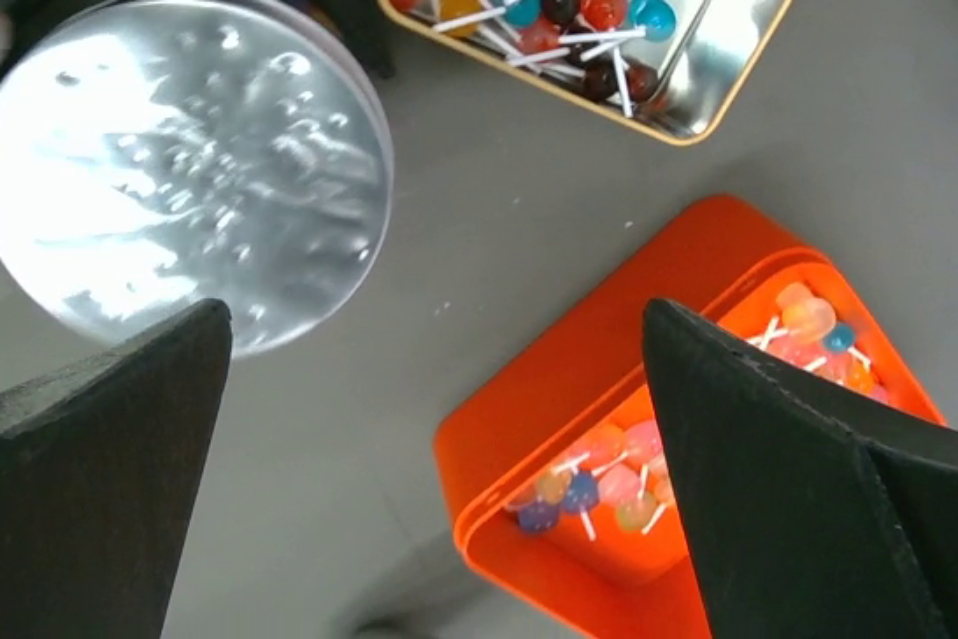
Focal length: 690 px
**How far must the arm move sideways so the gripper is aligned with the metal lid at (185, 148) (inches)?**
Maybe 2.1in to the left.

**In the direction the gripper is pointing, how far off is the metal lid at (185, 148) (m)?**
0.024m or so.

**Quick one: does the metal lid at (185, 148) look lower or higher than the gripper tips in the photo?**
In the photo, the metal lid at (185, 148) appears higher than the gripper tips.

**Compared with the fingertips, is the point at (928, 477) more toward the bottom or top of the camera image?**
The point at (928, 477) is closer to the bottom edge than the fingertips.

